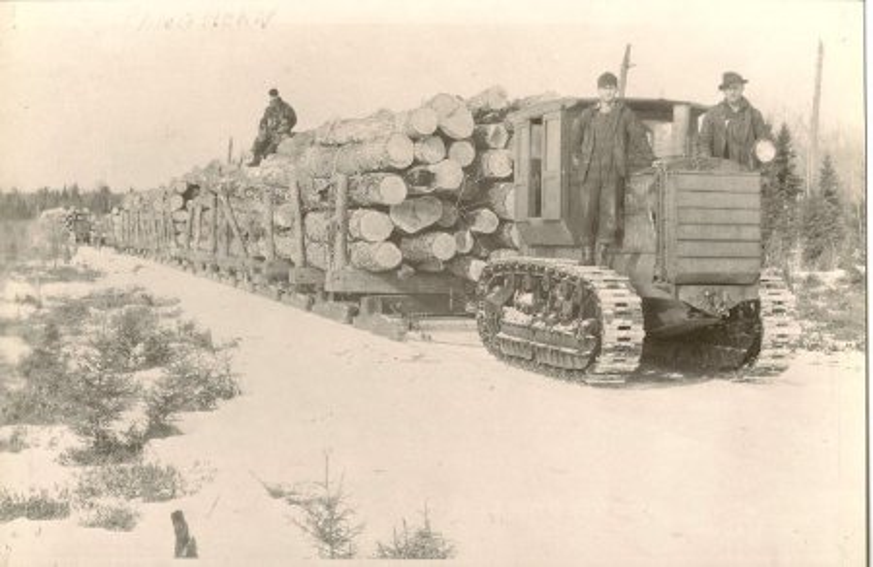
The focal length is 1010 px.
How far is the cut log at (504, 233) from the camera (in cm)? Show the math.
Edge pixels: (491, 236), (520, 236)
Real size ≈ 33.3 cm
Size in pixels = 520 − 491 = 29 px
Distance from the camera = focal length × real size / size in pixels = 1010 × 33.3 / 29 = 1159.8 cm
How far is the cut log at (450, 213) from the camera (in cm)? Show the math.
Edge pixels: (453, 202), (445, 228)
Real size ≈ 30.6 cm
Size in pixels = √((453 − 445)² + (228 − 202)²) = 27 px
Distance from the camera = focal length × real size / size in pixels = 1010 × 30.6 / 27 = 1144.7 cm
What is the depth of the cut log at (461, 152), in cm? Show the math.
Edge pixels: (447, 153), (476, 153)
Real size ≈ 31.4 cm
Size in pixels = 476 − 447 = 29 px
Distance from the camera = focal length × real size / size in pixels = 1010 × 31.4 / 29 = 1093.6 cm
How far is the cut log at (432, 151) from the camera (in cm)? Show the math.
Edge pixels: (413, 150), (446, 150)
Real size ≈ 35.4 cm
Size in pixels = 446 − 413 = 33 px
Distance from the camera = focal length × real size / size in pixels = 1010 × 35.4 / 33 = 1083.5 cm
